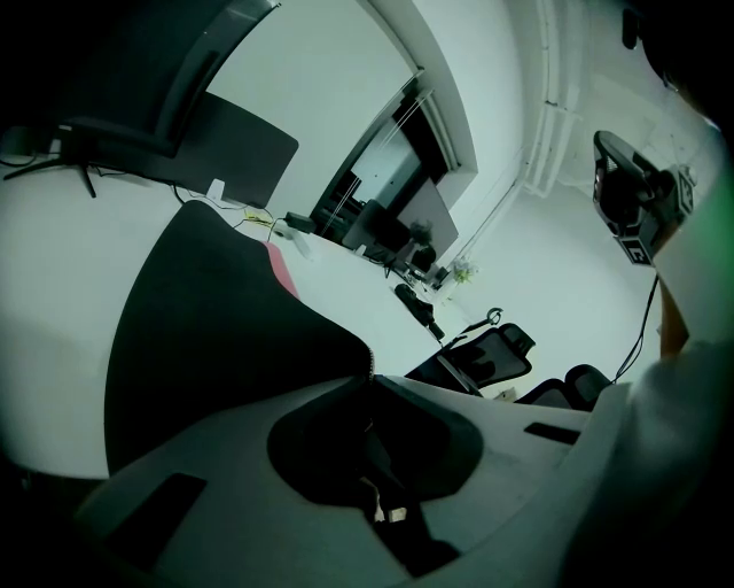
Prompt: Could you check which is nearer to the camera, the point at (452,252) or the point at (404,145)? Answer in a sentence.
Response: Comparing the point at (452,252) and the point at (404,145), the smaller distance from the camera belongs to the point at (404,145).

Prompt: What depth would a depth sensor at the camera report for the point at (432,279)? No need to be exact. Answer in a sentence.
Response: In camera coordinates, the point at (432,279) has a depth of 1.8 m.

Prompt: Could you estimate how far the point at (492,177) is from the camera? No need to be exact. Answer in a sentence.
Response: Along the camera's viewing axis, the point at (492,177) is 1.3 m out.

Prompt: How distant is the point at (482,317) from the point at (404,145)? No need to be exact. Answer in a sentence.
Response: The direct distance between the point at (404,145) and the point at (482,317) works out to 2.4 m.

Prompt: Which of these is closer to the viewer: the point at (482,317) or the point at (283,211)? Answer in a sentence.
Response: Between the point at (482,317) and the point at (283,211), the one closer to the camera is the point at (283,211).

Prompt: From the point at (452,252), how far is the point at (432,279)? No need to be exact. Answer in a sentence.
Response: A straight line from the point at (452,252) to the point at (432,279) would be 0.5 m long.

